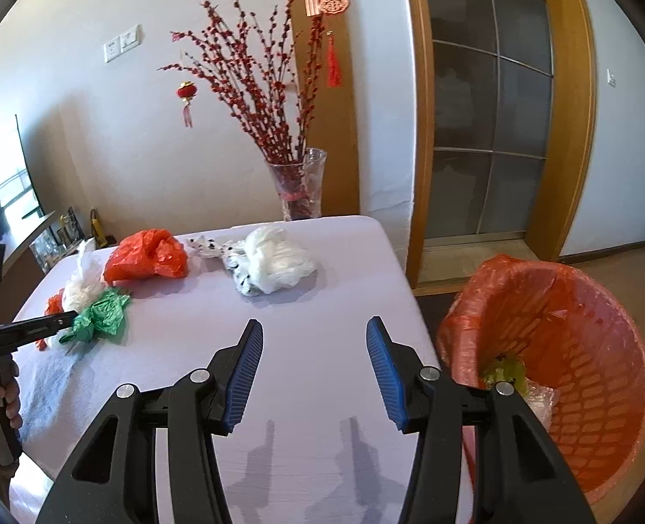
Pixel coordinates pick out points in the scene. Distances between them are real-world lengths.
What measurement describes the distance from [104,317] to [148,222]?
87.1 centimetres

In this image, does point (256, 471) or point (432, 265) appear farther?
point (432, 265)

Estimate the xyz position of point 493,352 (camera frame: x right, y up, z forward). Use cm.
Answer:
(24.2, -12.8, 30.0)

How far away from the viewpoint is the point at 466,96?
0.883 m

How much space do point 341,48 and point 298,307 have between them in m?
0.728

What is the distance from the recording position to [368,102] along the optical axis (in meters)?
0.690

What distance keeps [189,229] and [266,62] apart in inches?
26.99

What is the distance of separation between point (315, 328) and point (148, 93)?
3.088 feet

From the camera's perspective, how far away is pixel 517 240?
1372 mm

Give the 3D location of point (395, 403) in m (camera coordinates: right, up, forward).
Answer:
(0.023, -0.044, 0.072)

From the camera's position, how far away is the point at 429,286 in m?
1.175

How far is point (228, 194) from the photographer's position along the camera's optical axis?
0.876 meters

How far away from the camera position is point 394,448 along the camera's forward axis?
0.451 ft

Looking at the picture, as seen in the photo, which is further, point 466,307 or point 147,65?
point 147,65

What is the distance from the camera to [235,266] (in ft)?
0.940

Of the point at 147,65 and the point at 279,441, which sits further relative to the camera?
the point at 147,65

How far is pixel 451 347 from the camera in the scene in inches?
7.82
